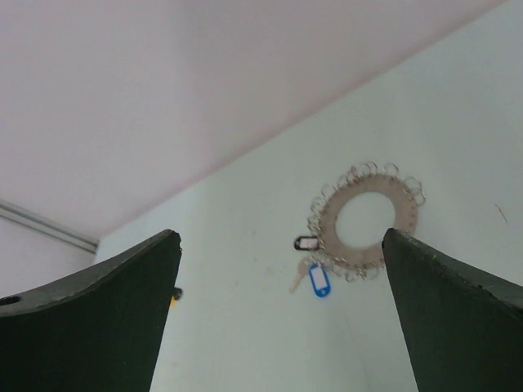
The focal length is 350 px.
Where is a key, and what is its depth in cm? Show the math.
Position in the image: (302, 267)
Edges: (295, 290), (307, 258)
Size in pixels = √((307 − 295)² + (290 − 258)²) = 34 px
Physical size ≈ 4.7 cm
Depth = focal length × physical size / size in pixels = 350 × 4.7 / 34 = 48.4 cm
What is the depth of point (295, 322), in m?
0.454
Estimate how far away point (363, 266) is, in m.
0.432
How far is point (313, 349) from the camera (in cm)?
42.1
